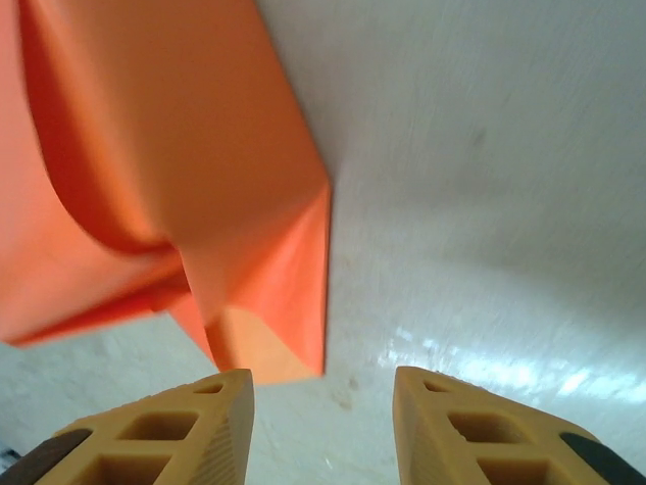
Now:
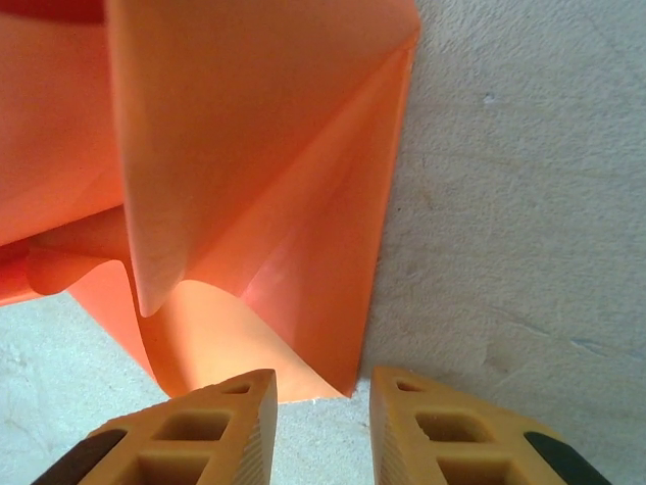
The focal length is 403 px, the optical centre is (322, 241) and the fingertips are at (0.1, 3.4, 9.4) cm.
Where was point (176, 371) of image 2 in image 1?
[227, 359]
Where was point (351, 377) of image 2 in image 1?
[321, 365]
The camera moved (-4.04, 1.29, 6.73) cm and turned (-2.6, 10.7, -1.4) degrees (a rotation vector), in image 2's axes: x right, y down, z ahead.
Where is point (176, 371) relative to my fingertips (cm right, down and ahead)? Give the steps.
Match in image 1: (227, 359)
Lens distortion: small
With the camera's turn undone = (227, 359) rotated by (2.6, -10.7, 1.4) degrees = (142, 343)
Shift in x = 142 - 176 = -34 px
Pixels from centre = 142 - 322 = -180 px
Depth = (focal length * move right - pixels from centre * move ahead) / shift = (403 * (-4.04) - (-180) * 6.73) / (-34) = (-1628.12 - (-1211.4)) / (-34) = -416.72 / (-34) = 12.3 cm
Right of the camera = (x - centre x) * depth / focal length = (176 - 322) * 12.3 / 403 = -4.5 cm
Down from the camera = (y - centre y) * depth / focal length = (371 - 241) * 12.3 / 403 = 4.0 cm
Offset = (right, down, depth) - fingertips = (-4.5, 4.0, 12.3) - (0.1, 3.4, 9.4) = (-4.6, 0.6, 2.9) cm
Would closing now pinch that exact spot? no
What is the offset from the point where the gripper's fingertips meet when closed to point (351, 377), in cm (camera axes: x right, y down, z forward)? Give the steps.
Match in image 1: (321, 365)
Lens distortion: small
With the camera's turn undone = (321, 365) rotated by (2.6, -10.7, 1.4) degrees = (242, 346)
Shift in x = 242 - 351 = -109 px
Pixels from centre = 242 - 322 = -80 px
Depth = (focal length * move right - pixels from centre * move ahead) / shift = (403 * (-4.04) - (-80) * 6.73) / (-109) = (-1628.12 - (-538.4)) / (-109) = -1089.72 / (-109) = 10.0 cm
Right of the camera = (x - centre x) * depth / focal length = (351 - 322) * 10.0 / 403 = 0.7 cm
Down from the camera = (y - centre y) * depth / focal length = (377 - 241) * 10.0 / 403 = 3.4 cm
Offset = (right, down, depth) - fingertips = (0.7, 3.4, 10.0) - (0.1, 3.4, 9.4) = (0.6, 0.0, 0.6) cm
Would closing now pinch that exact spot? maybe
